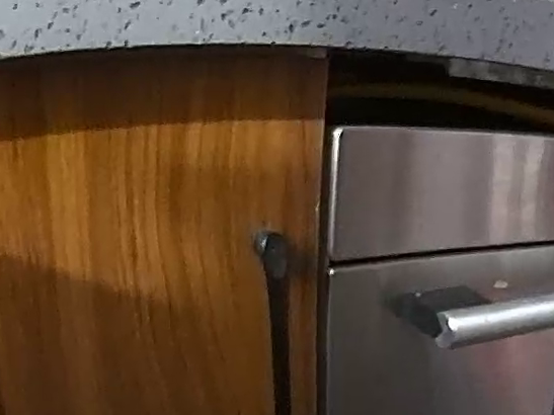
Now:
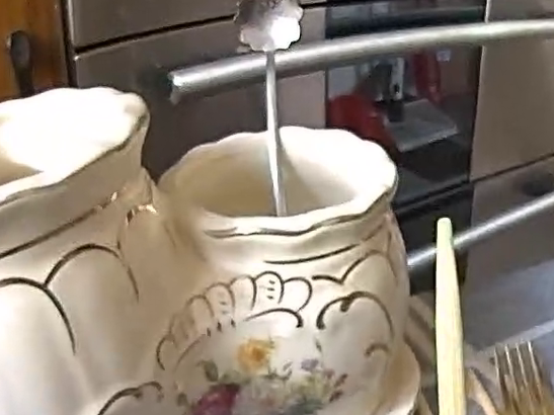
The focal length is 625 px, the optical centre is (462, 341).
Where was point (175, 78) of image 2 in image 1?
[449, 320]
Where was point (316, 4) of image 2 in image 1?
out of view
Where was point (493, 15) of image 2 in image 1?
out of view
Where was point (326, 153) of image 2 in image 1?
out of view
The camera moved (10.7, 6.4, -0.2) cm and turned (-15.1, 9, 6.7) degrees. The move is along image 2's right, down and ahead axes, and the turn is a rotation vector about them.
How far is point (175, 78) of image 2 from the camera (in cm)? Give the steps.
In image 1: (449, 320)
Lens distortion: too large to triangulate
Depth by eye ≈ 32.7 cm
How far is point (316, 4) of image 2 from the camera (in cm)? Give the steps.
In image 1: out of view, so can't triangulate
Depth by eye ≈ 41.9 cm
